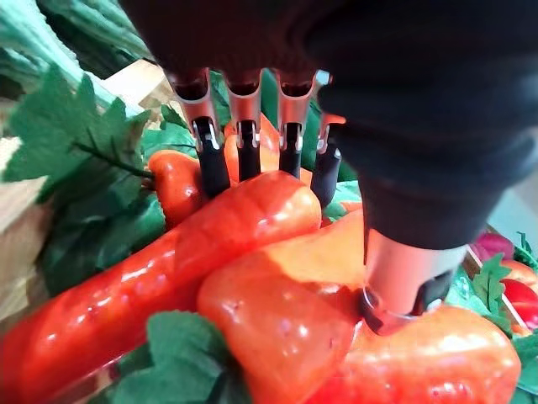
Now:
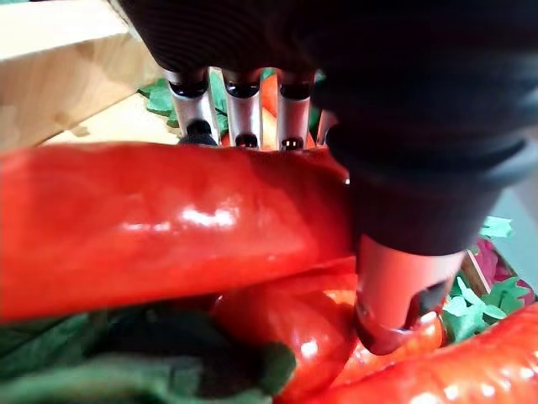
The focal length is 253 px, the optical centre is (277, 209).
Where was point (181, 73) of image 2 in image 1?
on the gripper
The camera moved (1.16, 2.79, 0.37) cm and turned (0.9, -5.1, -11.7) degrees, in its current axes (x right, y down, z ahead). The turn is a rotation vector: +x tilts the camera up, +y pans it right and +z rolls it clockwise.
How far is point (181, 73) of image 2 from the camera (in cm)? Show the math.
Match in image 1: it moves with the camera, so can't triangulate
Depth by eye ≈ 9.7 cm
